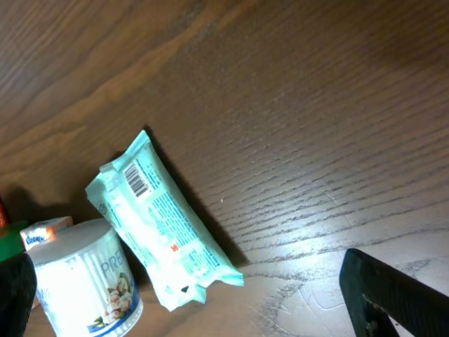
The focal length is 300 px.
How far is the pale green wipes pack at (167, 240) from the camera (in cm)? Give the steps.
Actual size ≈ 13.1 cm
Endpoints: (113, 160), (205, 296)
Size in pixels = √((205 - 113)² + (296 - 160)²) = 164 px
Distance = focal length · actual size / size in pixels = 300 · 13.1 / 164 = 24.0 cm
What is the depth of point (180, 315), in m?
0.277
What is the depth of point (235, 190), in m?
0.217
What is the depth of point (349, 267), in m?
0.092
